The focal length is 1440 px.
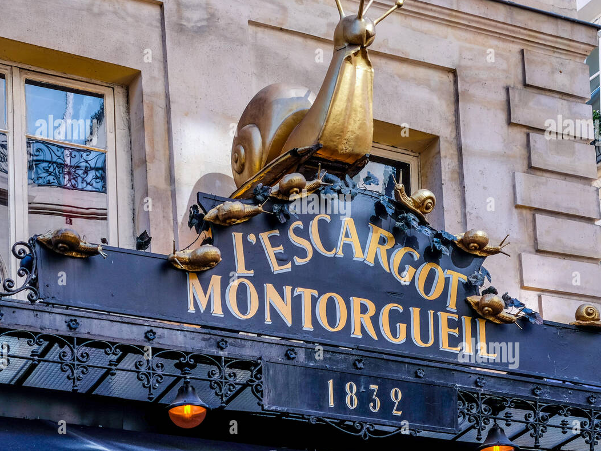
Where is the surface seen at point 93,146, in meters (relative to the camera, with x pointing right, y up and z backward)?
(-1.58, 0.60, -11.07)

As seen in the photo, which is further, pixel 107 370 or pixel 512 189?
pixel 512 189

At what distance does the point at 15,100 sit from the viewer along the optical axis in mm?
10901

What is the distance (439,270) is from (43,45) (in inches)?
134

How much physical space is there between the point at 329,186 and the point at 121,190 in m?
1.75

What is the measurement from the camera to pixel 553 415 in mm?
10439

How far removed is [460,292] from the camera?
10.6m

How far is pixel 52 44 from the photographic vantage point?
10899 mm

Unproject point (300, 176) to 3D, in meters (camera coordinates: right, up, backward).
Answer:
(0.00, 0.34, -10.04)

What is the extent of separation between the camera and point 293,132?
10.4 meters

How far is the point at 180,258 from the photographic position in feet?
31.0

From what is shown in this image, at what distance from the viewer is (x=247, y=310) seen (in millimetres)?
9699

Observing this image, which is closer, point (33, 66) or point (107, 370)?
point (107, 370)

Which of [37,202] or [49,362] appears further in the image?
[37,202]

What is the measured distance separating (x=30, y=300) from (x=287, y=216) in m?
2.04

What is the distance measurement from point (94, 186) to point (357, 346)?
2.49m

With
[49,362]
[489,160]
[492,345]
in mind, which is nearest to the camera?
[49,362]

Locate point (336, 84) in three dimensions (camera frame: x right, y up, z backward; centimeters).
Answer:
(25, 99, -1011)

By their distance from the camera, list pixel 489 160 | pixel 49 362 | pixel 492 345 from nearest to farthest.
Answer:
pixel 49 362 < pixel 492 345 < pixel 489 160

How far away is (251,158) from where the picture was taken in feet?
34.6

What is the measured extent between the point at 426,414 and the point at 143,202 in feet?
8.93

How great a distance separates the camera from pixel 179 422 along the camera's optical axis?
8.93 m

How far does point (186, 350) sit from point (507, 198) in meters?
4.30
